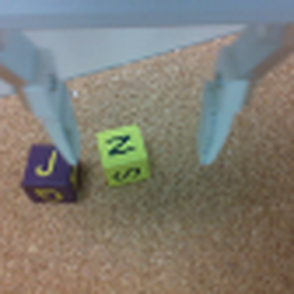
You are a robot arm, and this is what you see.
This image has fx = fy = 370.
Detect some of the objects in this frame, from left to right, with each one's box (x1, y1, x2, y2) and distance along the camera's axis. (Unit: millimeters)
1. purple letter cube: [21, 144, 77, 203], 274 mm
2. yellow-green letter cube: [98, 126, 150, 186], 281 mm

